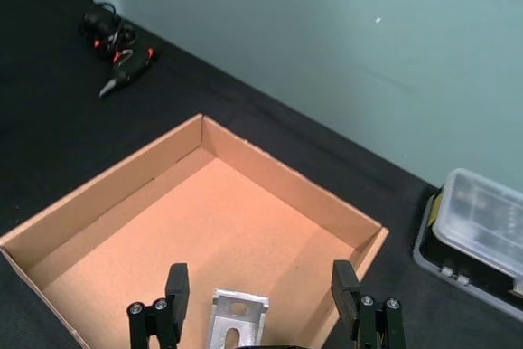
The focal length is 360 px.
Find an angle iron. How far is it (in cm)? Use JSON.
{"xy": [237, 321], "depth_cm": 24.3}
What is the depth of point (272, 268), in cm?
28.6
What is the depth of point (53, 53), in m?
0.474
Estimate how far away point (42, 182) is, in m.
0.321
